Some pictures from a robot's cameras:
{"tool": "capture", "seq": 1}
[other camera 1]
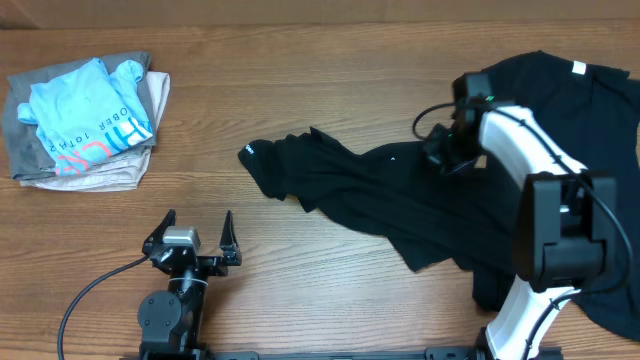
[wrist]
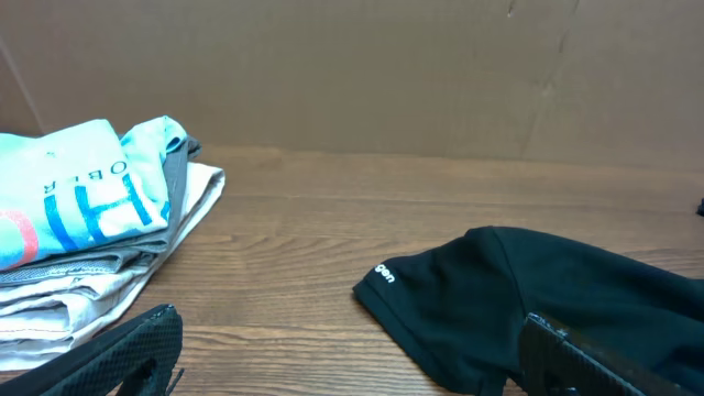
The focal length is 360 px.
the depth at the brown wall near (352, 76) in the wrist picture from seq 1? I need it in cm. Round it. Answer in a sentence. The camera is 55 centimetres from the brown wall near (352, 76) in the wrist picture from seq 1.
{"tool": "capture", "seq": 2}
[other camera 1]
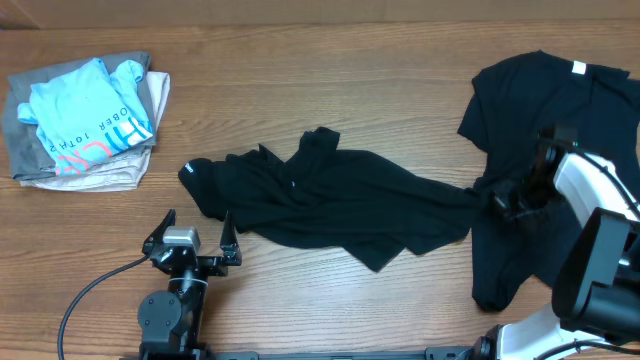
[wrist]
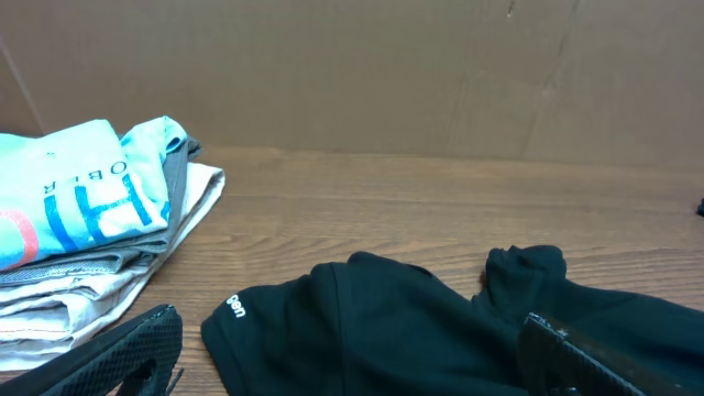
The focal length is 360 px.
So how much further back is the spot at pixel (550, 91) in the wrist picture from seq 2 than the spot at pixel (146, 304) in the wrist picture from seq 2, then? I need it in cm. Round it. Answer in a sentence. My estimate is 28 centimetres.
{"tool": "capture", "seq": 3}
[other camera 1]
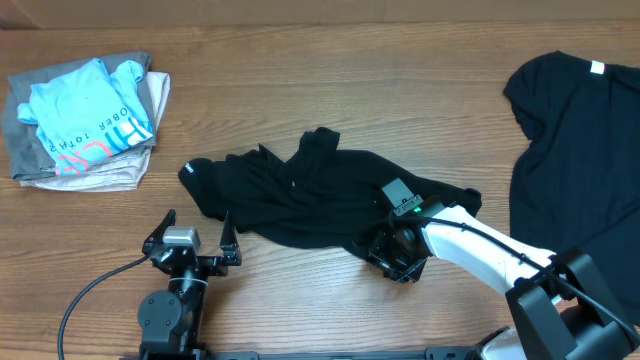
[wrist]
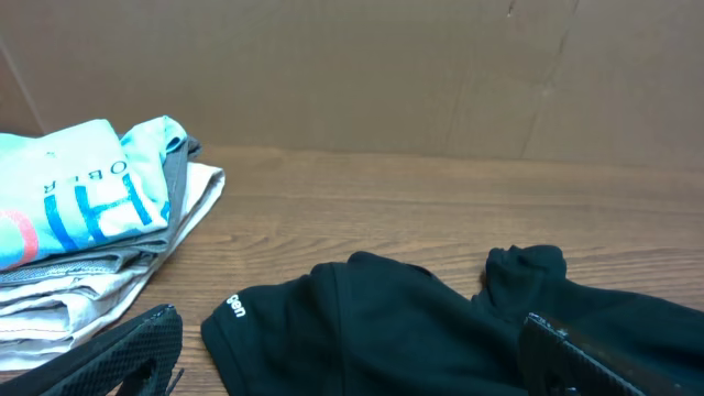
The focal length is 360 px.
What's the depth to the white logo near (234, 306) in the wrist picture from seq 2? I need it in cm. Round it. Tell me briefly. About 28 centimetres.
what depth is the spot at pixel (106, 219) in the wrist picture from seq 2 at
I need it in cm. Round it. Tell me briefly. Maybe 27 centimetres.
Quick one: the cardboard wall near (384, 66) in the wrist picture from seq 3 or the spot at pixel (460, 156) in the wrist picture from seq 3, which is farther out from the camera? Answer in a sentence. The spot at pixel (460, 156) in the wrist picture from seq 3 is further away.
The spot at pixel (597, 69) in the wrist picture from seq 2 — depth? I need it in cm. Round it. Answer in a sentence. The spot at pixel (597, 69) in the wrist picture from seq 2 sits about 56 centimetres away.
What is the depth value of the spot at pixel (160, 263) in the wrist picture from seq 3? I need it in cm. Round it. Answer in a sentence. The camera is 33 centimetres from the spot at pixel (160, 263) in the wrist picture from seq 3.
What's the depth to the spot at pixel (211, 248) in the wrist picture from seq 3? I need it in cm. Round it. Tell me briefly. Maybe 37 centimetres.
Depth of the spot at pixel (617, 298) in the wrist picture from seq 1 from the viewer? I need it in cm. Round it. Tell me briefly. Around 31 centimetres.
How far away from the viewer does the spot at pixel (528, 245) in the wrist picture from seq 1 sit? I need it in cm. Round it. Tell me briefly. Close to 32 centimetres.
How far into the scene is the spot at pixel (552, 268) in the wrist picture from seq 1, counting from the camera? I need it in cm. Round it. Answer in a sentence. That's 31 centimetres.
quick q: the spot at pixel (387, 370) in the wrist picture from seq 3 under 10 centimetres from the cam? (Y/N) N.
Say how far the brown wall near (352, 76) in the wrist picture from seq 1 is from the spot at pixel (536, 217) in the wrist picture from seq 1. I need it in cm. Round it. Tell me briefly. 33 centimetres
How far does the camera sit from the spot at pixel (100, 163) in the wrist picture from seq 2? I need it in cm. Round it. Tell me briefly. Roughly 31 centimetres from the viewpoint.
